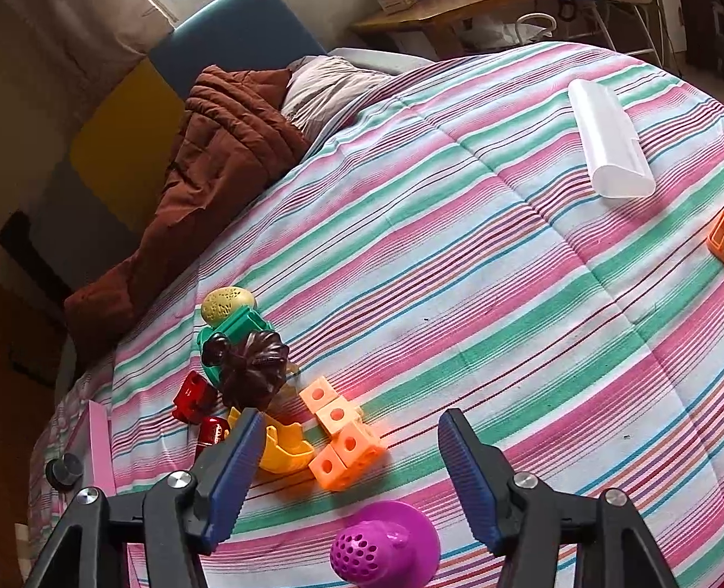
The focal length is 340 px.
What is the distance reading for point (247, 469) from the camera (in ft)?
0.29

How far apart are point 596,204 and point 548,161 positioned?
2.39 inches

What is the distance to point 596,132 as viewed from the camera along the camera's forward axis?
0.626ft

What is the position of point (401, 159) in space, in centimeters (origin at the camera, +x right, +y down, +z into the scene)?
(4.0, -13.7, 31.9)

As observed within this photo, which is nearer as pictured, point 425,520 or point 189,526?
point 189,526

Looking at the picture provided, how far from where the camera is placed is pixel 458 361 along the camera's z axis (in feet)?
0.61

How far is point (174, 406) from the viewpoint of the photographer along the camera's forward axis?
283mm

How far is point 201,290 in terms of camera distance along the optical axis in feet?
1.19

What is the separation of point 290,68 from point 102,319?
0.72 m

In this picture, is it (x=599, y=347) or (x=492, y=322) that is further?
(x=492, y=322)

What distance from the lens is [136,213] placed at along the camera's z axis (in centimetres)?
81.0

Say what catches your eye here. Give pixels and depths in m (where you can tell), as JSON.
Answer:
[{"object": "purple perforated cap", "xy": [386, 545], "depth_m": 0.115}, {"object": "clear tube", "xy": [608, 142]}, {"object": "dark brown lid", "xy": [252, 365], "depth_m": 0.214}]

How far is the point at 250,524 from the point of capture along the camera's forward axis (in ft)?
0.59

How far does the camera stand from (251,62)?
0.69m

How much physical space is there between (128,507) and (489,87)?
0.46 meters

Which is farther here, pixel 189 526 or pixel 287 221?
pixel 287 221

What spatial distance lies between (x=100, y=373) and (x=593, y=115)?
727 mm

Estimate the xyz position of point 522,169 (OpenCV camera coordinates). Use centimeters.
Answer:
(13.2, -10.5, 24.0)
